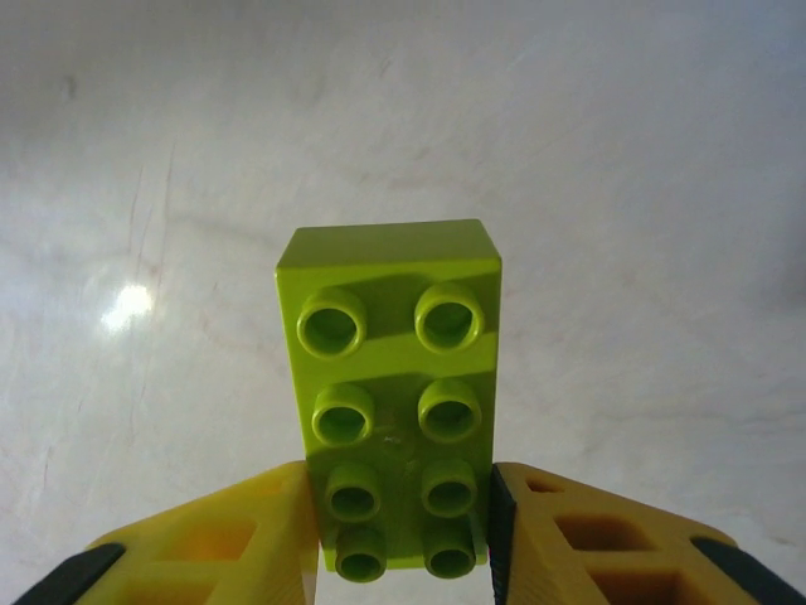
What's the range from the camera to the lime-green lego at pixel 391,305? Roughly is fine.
~3 in
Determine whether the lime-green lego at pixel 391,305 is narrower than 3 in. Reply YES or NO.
YES
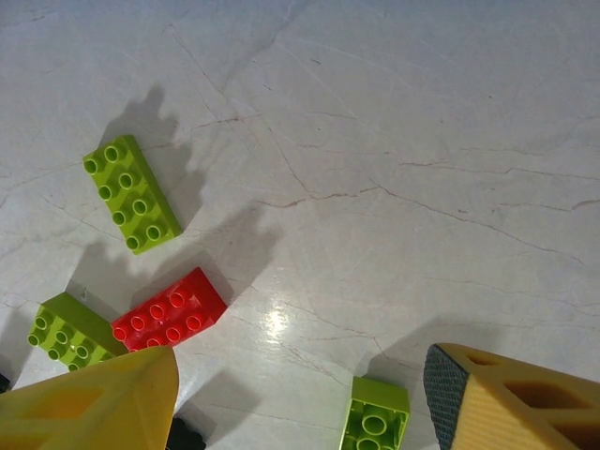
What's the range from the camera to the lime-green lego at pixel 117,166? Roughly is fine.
~8 in
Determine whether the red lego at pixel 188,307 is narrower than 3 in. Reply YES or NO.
YES
